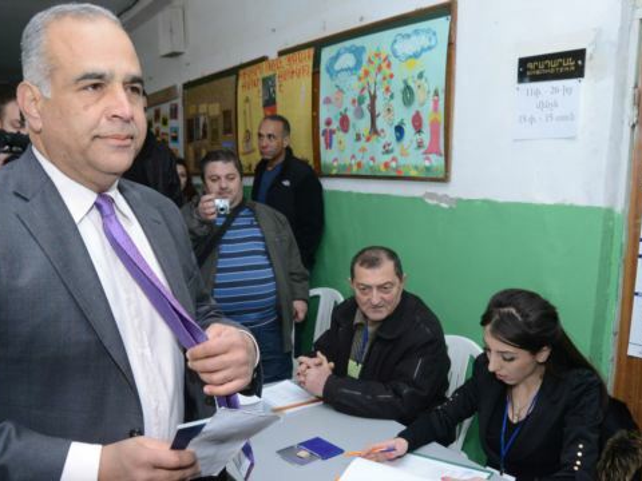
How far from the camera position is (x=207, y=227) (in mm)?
2809

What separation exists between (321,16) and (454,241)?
164cm

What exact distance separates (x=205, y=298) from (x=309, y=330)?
8.03 feet

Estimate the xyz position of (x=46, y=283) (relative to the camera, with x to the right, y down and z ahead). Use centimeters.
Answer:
(-42, 7, 79)

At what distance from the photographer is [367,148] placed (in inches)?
118

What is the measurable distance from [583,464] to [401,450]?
1.72 feet

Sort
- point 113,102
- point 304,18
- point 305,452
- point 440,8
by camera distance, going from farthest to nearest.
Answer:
point 304,18 → point 440,8 → point 305,452 → point 113,102

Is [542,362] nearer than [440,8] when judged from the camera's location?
Yes

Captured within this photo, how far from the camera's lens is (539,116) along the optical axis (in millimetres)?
2206

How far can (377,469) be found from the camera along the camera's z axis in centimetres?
147

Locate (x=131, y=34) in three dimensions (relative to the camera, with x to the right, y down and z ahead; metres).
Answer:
(-2.28, -2.49, 6.32)

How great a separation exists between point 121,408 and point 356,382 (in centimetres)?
120

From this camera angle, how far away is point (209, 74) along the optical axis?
4.62 metres

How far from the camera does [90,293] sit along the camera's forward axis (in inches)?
32.7

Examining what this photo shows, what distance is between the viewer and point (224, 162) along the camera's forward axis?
2.92 metres

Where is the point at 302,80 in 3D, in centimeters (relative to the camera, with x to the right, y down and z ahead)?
(-12, -102, 344)

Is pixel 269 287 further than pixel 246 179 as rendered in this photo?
No

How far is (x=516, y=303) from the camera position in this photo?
1824 millimetres

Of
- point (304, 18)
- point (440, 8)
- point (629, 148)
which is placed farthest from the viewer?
point (304, 18)

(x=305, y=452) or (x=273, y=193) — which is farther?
(x=273, y=193)

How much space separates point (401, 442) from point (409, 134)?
1.63 m

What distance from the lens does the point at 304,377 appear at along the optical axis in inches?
79.5

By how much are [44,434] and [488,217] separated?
6.74 feet
